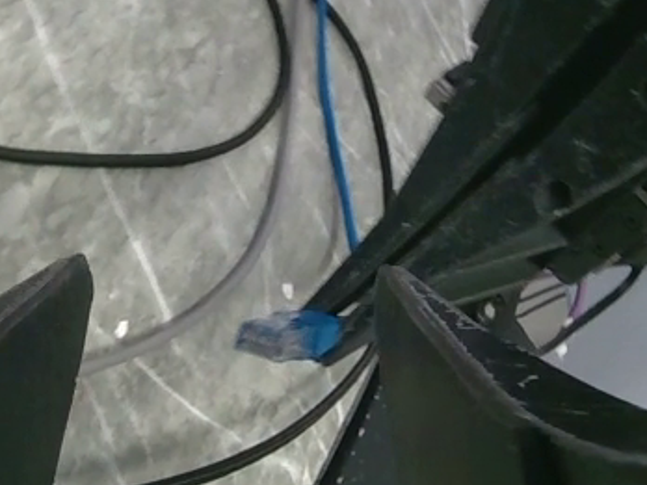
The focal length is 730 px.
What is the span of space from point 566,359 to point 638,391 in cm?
11.9

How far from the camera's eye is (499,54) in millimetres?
172

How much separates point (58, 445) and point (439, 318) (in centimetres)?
7.2

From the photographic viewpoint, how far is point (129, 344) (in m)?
0.323

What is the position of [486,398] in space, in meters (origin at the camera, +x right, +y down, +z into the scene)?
(0.018, 0.017, 0.084)

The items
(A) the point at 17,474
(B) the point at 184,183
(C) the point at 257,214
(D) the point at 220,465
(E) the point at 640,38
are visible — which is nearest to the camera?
(A) the point at 17,474

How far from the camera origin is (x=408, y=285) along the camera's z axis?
5.16 inches

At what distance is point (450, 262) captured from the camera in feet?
0.619

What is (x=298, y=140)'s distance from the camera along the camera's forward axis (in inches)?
17.13

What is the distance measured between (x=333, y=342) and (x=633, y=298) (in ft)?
1.933

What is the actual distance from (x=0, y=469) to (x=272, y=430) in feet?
0.911

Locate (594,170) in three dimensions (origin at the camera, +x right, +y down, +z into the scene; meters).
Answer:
(0.060, -0.016, 0.167)

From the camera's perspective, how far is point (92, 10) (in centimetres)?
35.1

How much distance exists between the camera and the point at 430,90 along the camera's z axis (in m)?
0.248

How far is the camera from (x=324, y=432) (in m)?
0.394

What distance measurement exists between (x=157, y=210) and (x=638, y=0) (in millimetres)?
248

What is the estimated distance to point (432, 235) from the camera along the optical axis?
190 millimetres

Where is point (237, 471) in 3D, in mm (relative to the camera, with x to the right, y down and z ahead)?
(-41, 108, 350)

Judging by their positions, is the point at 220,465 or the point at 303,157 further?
the point at 303,157

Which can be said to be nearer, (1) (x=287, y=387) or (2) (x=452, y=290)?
(2) (x=452, y=290)

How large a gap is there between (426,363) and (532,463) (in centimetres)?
3.9

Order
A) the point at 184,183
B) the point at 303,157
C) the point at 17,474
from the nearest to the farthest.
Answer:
the point at 17,474
the point at 184,183
the point at 303,157

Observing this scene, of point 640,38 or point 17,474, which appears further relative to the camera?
point 640,38
